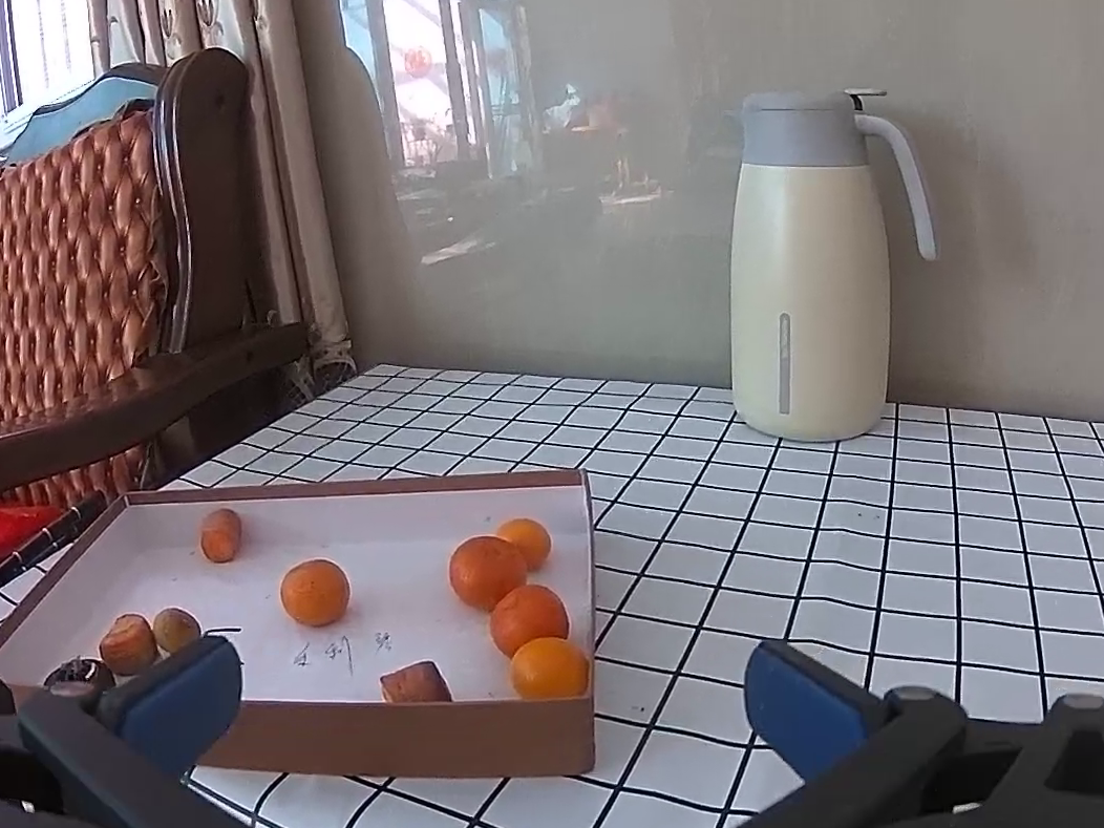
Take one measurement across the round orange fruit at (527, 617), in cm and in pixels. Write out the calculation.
Actual size: about 3.9 cm
Edge pixels: (490, 631), (563, 604)
Size in pixels = sqrt((563 - 490)^2 + (631 - 604)^2) = 78 px
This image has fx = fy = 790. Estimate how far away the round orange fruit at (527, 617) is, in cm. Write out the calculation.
Depth = focal length * actual size / size in pixels = 790 * 3.9 / 78 = 39.5 cm
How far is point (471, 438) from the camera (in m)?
0.675
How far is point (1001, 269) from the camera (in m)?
0.567
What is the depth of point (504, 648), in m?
0.383
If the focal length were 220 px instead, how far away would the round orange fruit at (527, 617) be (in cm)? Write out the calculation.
Depth = focal length * actual size / size in pixels = 220 * 3.9 / 78 = 11.0 cm
